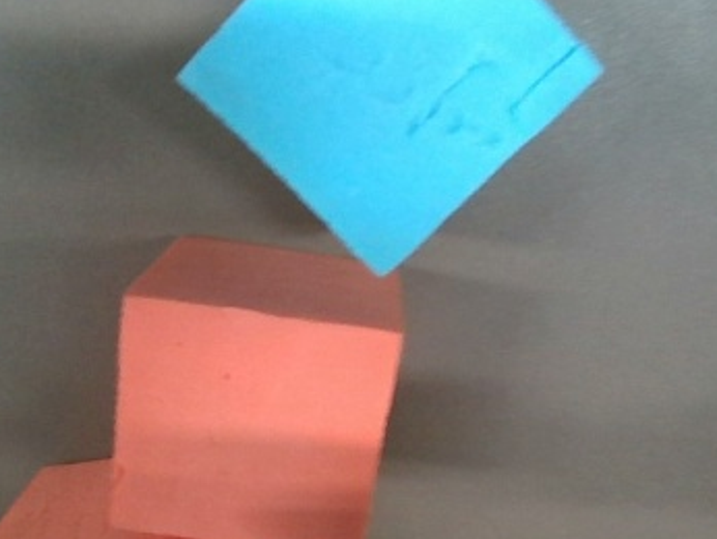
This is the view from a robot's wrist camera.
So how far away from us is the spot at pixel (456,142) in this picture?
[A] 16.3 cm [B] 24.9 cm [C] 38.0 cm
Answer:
A
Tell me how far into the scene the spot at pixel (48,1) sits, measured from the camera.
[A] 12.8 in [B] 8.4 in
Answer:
B
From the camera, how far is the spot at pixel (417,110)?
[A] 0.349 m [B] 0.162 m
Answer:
B
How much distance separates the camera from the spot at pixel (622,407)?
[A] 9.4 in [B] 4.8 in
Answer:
A
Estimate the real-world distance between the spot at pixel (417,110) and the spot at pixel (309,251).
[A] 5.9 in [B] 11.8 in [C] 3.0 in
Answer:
C
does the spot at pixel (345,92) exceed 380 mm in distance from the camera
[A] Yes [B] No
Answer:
B
